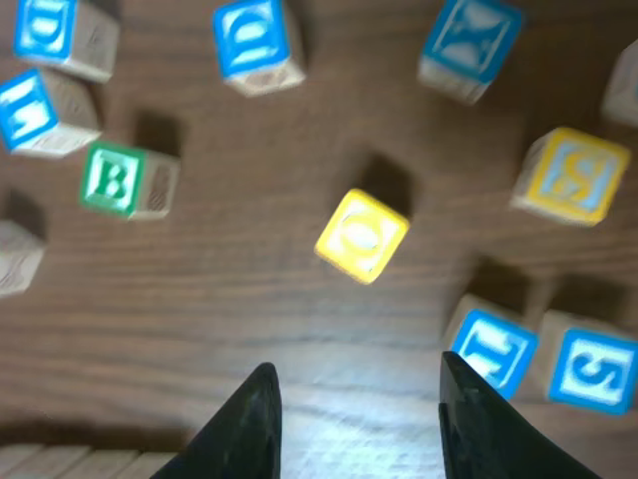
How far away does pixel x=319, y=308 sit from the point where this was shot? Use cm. 22
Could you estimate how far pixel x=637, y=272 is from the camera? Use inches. 7
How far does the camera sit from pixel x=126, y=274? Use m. 0.24
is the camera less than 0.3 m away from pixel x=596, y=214 Yes
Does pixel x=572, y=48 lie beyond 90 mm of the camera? Yes
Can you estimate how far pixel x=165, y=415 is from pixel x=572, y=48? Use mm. 276
